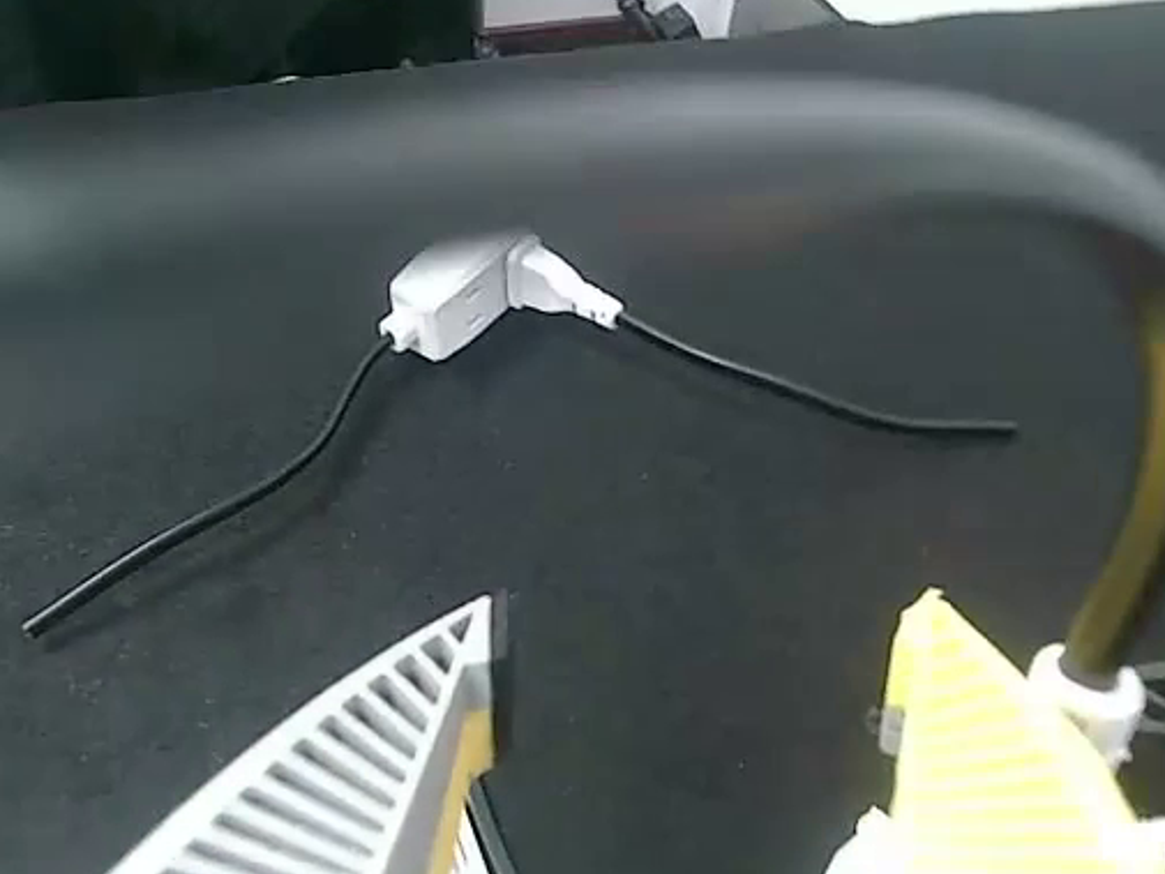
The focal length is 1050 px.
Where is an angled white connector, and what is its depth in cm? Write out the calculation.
Location: (460, 282)
Opposite edges: (390, 311), (581, 275)
Span in pixels = sqrt((581 - 390)^2 + (311 - 275)^2) = 194 px
Actual span ≈ 6.1 cm
Depth = focal length * actual span / span in pixels = 1050 * 6.1 / 194 = 33.0 cm
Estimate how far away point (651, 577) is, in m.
0.281
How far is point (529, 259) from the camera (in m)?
0.329
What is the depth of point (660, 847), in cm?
23.5
